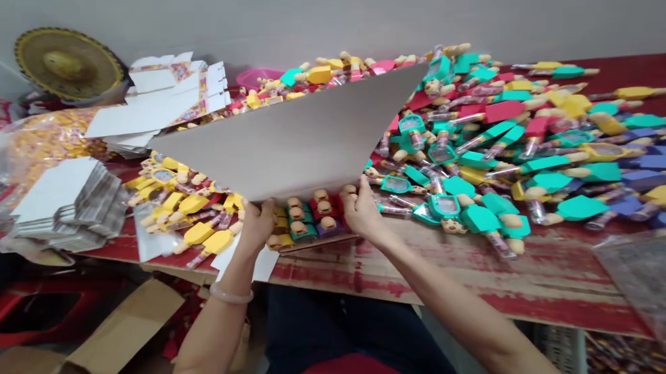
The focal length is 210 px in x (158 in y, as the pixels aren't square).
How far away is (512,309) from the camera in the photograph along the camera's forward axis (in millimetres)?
451

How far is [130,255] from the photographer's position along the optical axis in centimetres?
49.1

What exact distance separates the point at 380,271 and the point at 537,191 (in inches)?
15.53

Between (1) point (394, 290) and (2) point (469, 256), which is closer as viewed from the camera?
(1) point (394, 290)

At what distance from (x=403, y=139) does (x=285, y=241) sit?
444 mm

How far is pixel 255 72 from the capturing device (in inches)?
38.91

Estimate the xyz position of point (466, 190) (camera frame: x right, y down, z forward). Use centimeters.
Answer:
(32.0, 1.3, 59.4)

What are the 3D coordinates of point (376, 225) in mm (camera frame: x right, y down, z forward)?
(66, 83, 354)

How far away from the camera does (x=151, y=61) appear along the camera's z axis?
2.599ft

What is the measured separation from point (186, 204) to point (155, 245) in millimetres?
168

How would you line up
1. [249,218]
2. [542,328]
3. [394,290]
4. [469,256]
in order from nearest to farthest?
[249,218]
[394,290]
[469,256]
[542,328]

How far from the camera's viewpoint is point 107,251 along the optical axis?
503mm

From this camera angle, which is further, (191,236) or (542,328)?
(542,328)

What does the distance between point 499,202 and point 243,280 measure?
565 mm

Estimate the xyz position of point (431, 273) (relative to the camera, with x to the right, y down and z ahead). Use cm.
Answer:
(13.0, 15.7, 31.6)

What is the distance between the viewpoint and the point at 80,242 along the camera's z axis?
0.45m

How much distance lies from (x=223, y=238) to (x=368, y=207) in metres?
0.38

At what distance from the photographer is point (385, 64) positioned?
0.66m

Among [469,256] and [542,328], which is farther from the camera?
[542,328]

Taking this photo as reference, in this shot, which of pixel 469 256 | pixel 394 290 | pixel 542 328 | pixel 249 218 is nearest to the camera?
pixel 249 218

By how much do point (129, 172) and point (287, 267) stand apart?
2.686 ft

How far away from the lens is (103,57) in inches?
34.01

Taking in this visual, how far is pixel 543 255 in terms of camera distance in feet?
1.72
